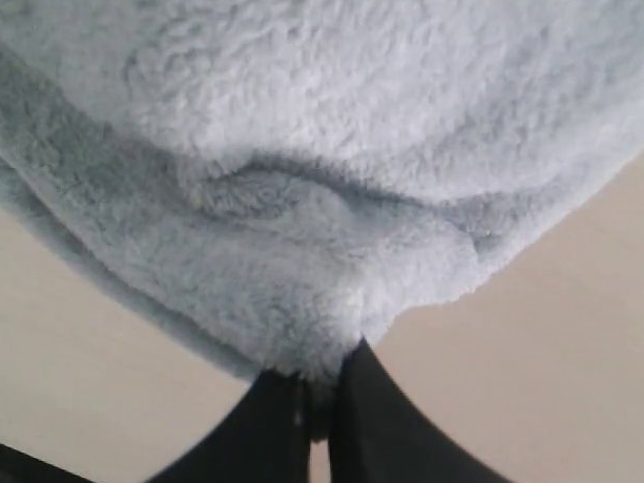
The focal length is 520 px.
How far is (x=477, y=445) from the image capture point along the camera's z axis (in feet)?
0.706

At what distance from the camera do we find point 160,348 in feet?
0.642

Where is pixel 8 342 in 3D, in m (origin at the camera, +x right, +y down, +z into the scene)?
(-0.118, 0.038, 0.199)

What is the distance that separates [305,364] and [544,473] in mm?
173

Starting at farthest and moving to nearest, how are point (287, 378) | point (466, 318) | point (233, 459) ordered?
point (466, 318) > point (287, 378) > point (233, 459)

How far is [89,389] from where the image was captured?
0.690ft

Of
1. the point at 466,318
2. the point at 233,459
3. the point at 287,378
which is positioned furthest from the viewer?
the point at 466,318

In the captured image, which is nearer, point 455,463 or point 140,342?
point 455,463

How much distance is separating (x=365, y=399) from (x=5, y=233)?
0.142 meters

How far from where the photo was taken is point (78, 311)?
0.189m

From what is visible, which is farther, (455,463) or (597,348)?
(597,348)

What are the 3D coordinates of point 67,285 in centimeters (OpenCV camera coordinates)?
(-8.8, 1.5, 18.2)

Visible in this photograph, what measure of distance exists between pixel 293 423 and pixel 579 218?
11.9 cm

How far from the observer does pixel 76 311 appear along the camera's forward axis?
7.43 inches

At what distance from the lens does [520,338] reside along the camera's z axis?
0.604ft

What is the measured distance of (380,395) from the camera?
0.086 meters

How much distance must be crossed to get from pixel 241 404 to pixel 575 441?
0.582 feet

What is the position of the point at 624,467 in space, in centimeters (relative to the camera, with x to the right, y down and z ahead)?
(12.3, 9.2, 21.5)

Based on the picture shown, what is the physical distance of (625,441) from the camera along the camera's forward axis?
20.7 cm

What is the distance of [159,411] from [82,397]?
1.22 inches

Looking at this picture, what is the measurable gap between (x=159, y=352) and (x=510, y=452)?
0.477ft

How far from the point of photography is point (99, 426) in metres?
0.223

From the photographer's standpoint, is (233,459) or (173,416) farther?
(173,416)
